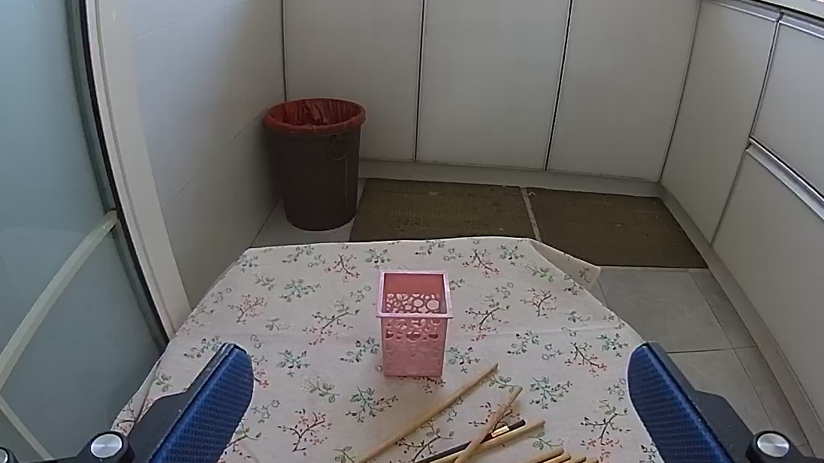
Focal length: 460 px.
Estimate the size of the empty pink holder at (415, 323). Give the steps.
True size ~ 12.3 cm
Edge pixels: (414, 271), (414, 378)
Size in the image = 378 - 271 = 107 px
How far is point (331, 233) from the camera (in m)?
1.20
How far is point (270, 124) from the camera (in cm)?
105.5
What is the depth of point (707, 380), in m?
0.82
